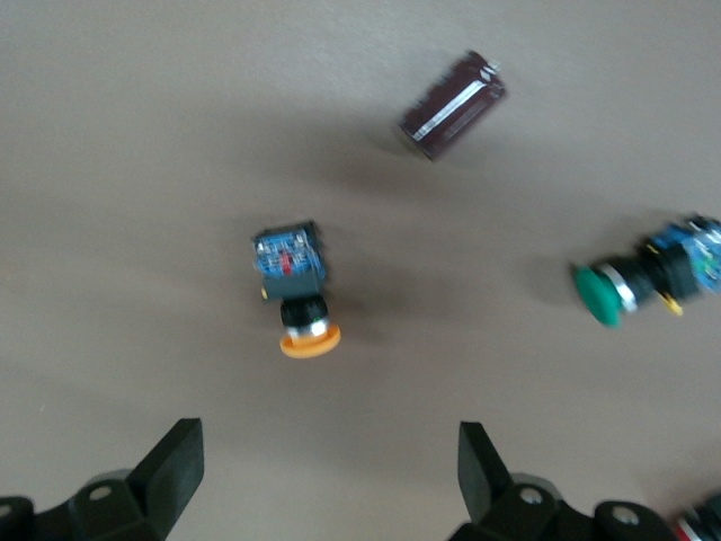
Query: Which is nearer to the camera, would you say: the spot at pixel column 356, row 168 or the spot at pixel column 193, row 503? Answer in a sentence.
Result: Of the two, the spot at pixel column 356, row 168 and the spot at pixel column 193, row 503, the one nearest the camera is the spot at pixel column 356, row 168.
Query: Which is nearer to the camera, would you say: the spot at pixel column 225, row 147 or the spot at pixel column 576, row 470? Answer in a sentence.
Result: Of the two, the spot at pixel column 225, row 147 and the spot at pixel column 576, row 470, the one nearest the camera is the spot at pixel column 225, row 147.
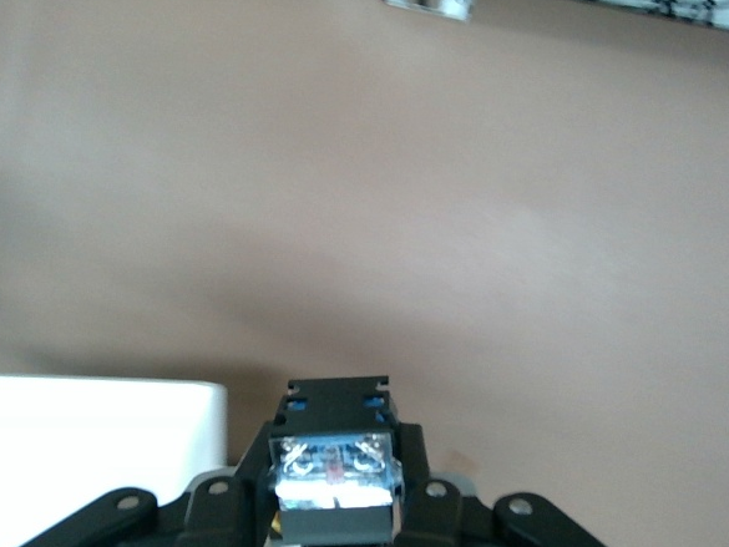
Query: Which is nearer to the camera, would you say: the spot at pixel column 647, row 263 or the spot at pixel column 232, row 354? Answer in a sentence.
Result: Of the two, the spot at pixel column 647, row 263 and the spot at pixel column 232, row 354, the one nearest the camera is the spot at pixel column 647, row 263.
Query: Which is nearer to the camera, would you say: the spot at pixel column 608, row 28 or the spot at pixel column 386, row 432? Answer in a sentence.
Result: Of the two, the spot at pixel column 608, row 28 and the spot at pixel column 386, row 432, the one nearest the camera is the spot at pixel column 386, row 432.
